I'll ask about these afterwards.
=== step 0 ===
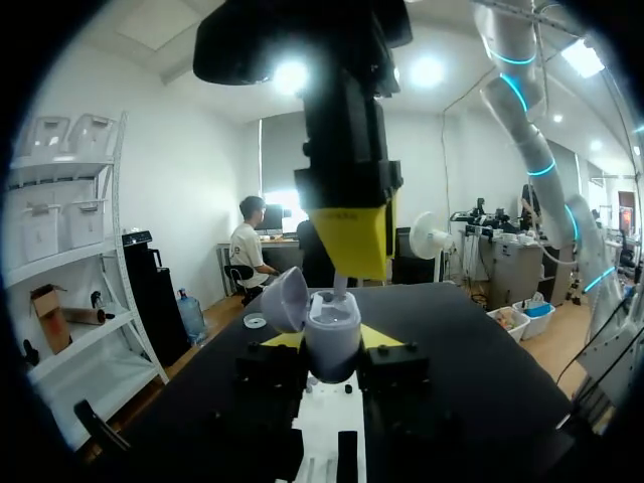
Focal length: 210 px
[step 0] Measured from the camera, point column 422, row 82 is 1.73 m away.
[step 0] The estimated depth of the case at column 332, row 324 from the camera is 0.08 m.
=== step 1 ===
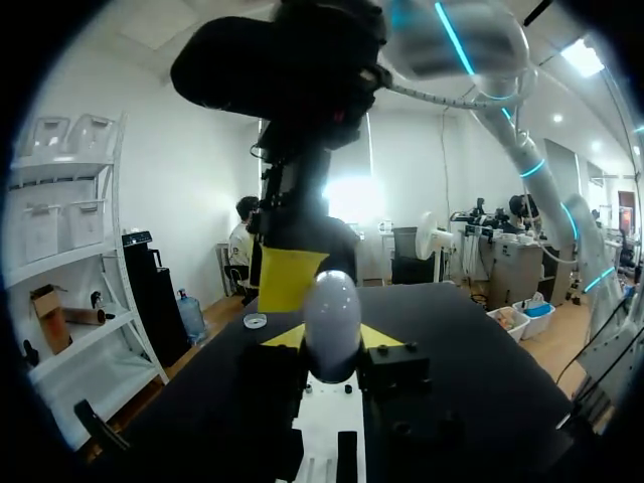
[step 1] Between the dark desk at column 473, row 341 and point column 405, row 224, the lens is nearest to the dark desk at column 473, row 341.
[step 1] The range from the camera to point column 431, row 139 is 2.46 m.
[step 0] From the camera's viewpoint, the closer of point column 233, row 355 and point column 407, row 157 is point column 233, row 355.
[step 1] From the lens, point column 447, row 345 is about 0.34 m away.
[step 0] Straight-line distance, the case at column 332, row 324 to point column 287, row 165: 2.95 m.
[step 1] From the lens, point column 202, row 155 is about 1.96 m away.
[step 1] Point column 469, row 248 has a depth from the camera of 2.06 m.
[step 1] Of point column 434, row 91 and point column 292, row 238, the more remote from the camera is point column 434, row 91.
